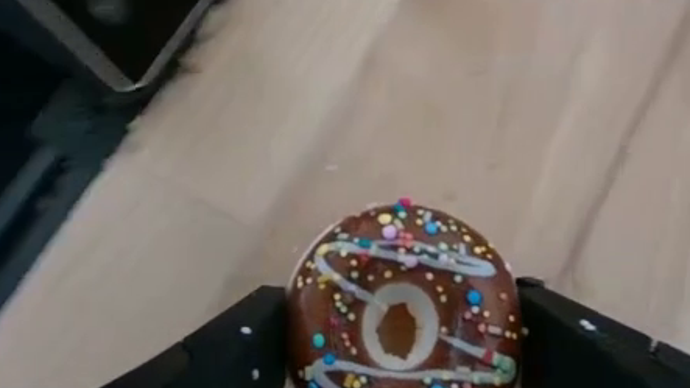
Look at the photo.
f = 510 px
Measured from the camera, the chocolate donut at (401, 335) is 8.9 centimetres away.
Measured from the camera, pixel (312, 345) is 8.9 centimetres away.
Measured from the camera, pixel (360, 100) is 12.8 centimetres away.
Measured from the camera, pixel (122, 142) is 13.0 centimetres away.
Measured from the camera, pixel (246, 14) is 13.9 centimetres away.
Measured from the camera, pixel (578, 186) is 11.7 centimetres away.
